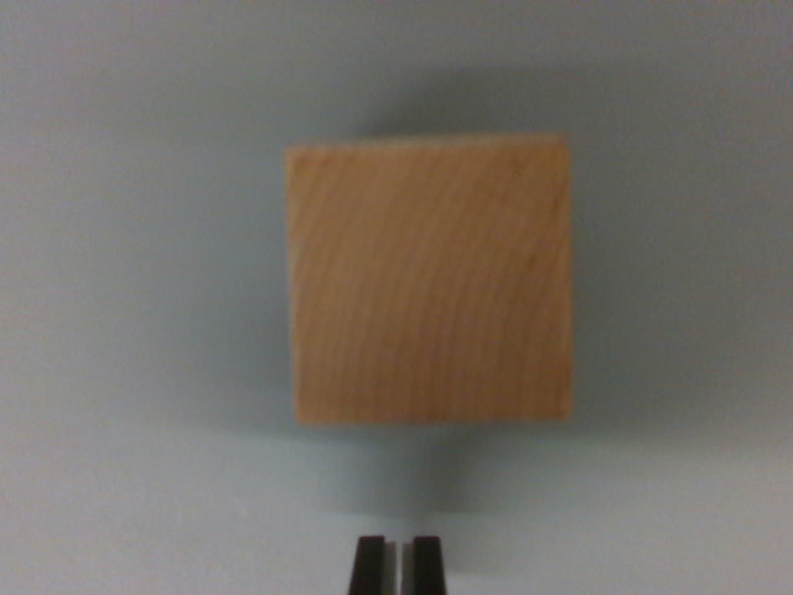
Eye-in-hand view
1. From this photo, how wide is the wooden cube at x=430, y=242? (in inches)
1.7 inches
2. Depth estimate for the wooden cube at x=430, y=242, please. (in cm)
11.5 centimetres
